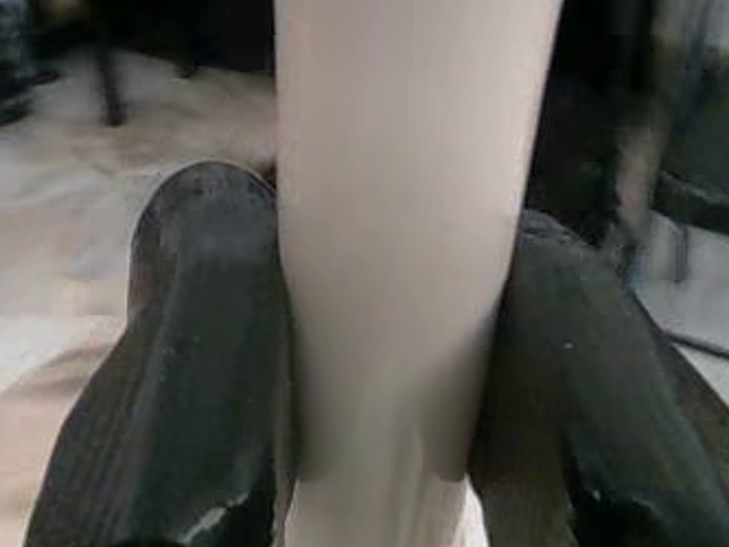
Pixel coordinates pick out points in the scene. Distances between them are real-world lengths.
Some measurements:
* **the spot at (430, 158) to the spot at (189, 270) straight line:** 1 inch.
* **the spot at (307, 346) to the spot at (386, 141) straight line:** 1 inch.
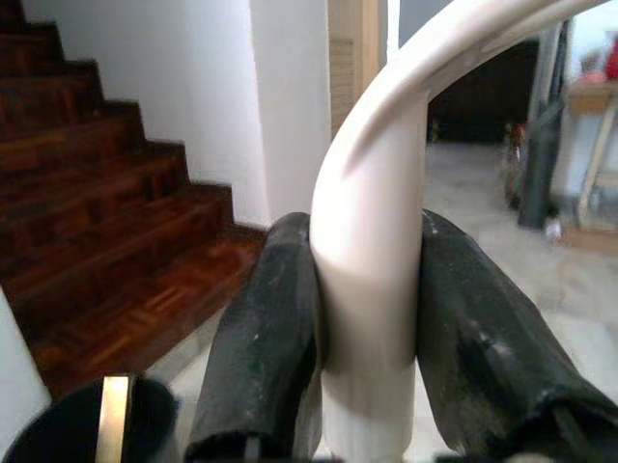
* **the spot at (54, 390) to the spot at (369, 424) straight line:** 41 inches.
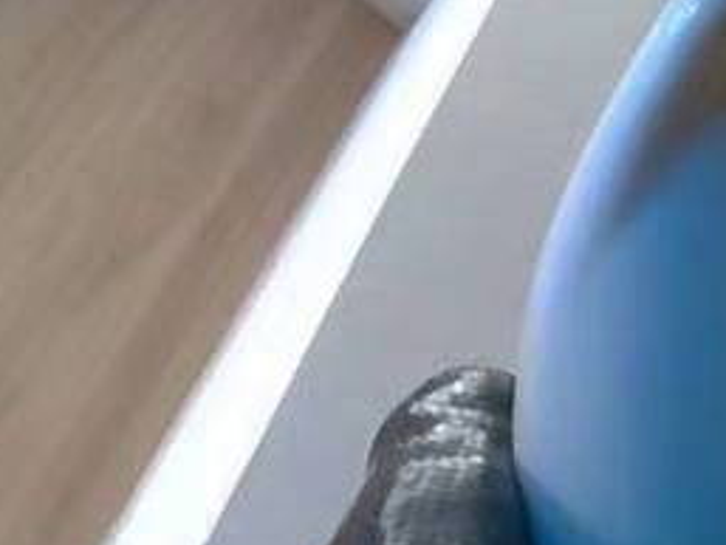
* **the spot at (337, 297) to the spot at (639, 405) straight line:** 27 inches.
